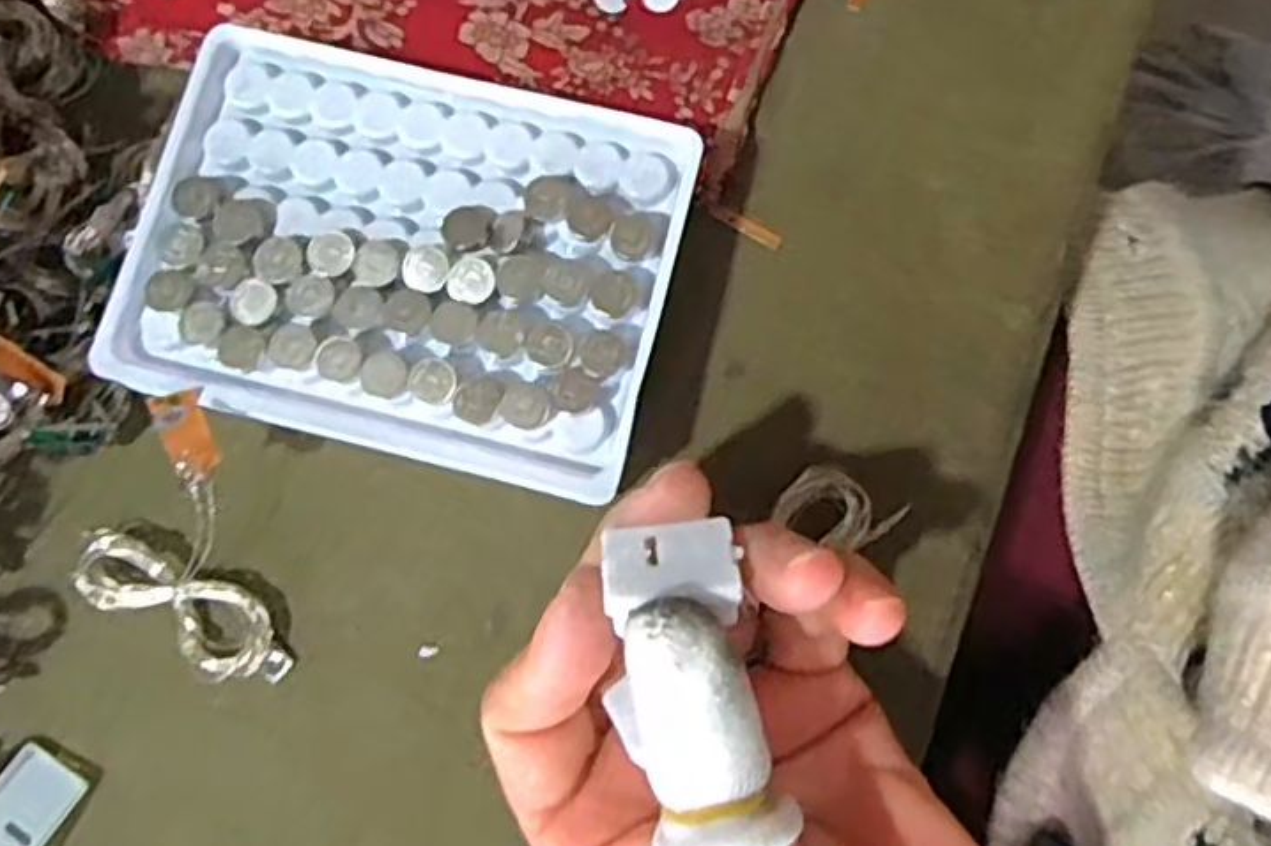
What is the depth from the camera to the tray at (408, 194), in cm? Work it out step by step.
Edge pixels: (148, 194), (660, 322)
Real size parallel to the image plane: about 13.0 cm
Size in the image = sqrt((660 - 148)^2 + (322 - 194)^2) = 528 px
Focal length: about 1020 px
Depth = focal length * real size / size in the image = 1020 * 13.0 / 528 = 25.1 cm
